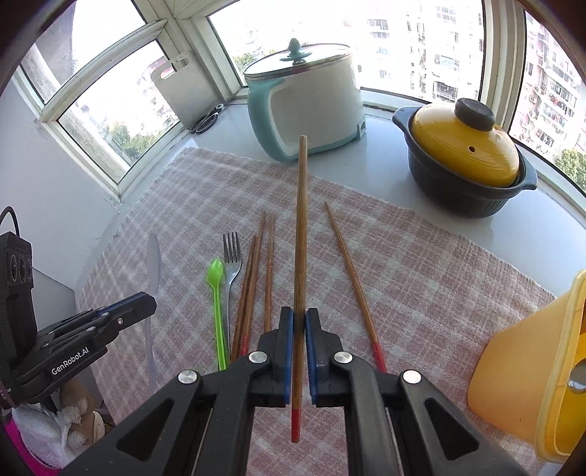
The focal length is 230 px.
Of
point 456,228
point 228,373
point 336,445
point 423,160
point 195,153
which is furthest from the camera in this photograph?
point 195,153

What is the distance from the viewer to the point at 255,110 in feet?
0.762

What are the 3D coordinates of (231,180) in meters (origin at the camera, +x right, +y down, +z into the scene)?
(-0.107, -0.125, 0.353)

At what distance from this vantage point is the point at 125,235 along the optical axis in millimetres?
397

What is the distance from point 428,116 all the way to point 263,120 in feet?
0.648

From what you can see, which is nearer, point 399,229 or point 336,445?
point 336,445

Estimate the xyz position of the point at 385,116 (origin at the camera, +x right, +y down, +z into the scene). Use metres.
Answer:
(0.168, -0.258, 0.338)

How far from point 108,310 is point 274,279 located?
174mm

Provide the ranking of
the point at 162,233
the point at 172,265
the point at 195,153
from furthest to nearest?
the point at 195,153 > the point at 162,233 > the point at 172,265

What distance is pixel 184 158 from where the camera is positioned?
0.454m

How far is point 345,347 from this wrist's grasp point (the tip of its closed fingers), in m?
0.098

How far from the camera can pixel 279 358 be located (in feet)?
0.260

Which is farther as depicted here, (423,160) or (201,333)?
(201,333)

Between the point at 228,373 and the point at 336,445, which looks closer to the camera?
the point at 228,373

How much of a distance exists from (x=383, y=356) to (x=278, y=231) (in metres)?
0.187

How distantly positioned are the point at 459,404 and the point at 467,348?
0.057 metres

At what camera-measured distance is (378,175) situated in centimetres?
27.9

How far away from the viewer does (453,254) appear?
0.203 m

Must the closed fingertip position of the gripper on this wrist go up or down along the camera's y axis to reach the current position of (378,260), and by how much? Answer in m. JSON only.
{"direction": "up", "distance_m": 0.030}

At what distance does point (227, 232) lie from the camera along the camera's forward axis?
0.302 meters

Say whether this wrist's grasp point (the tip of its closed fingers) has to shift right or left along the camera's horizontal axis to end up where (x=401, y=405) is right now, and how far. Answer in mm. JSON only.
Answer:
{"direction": "right", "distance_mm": 33}

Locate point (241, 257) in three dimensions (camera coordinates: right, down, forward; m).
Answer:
(-0.067, 0.004, 0.274)

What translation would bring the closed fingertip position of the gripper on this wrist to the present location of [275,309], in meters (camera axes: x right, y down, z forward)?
(-0.022, 0.021, 0.105)

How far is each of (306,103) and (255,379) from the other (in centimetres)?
29.8

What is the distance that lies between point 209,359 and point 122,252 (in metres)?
0.323

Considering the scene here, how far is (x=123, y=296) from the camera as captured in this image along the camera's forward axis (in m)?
0.316

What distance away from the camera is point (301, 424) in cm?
17.2
